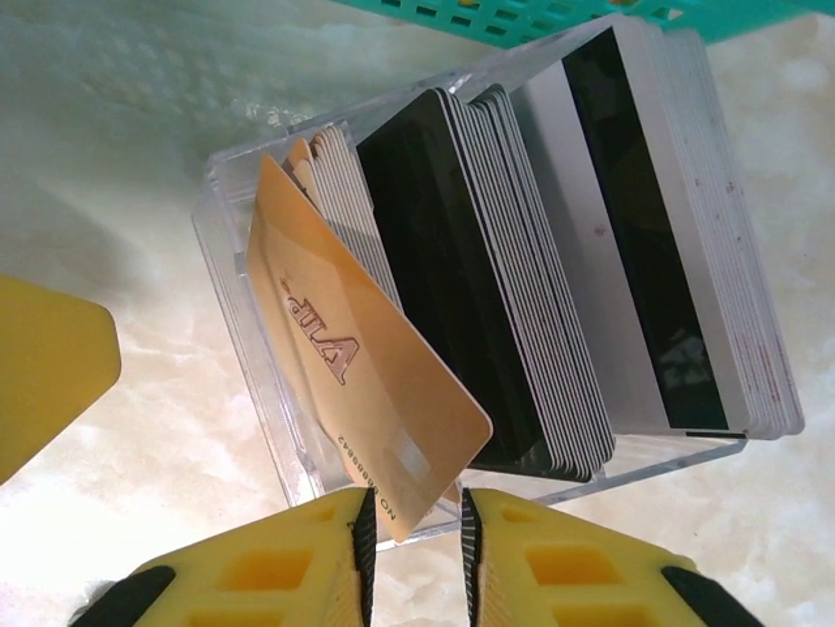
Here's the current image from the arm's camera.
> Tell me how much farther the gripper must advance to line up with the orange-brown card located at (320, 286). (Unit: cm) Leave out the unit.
3.5
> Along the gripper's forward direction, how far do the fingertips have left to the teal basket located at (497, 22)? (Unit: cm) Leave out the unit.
9.8
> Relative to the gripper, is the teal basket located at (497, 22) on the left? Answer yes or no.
no
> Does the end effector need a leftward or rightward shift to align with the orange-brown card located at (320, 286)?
left
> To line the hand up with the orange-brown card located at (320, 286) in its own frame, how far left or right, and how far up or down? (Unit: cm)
left: 2.2; up: 3.0
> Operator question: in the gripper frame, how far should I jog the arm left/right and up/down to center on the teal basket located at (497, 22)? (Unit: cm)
right: 2.3; up: 8.5
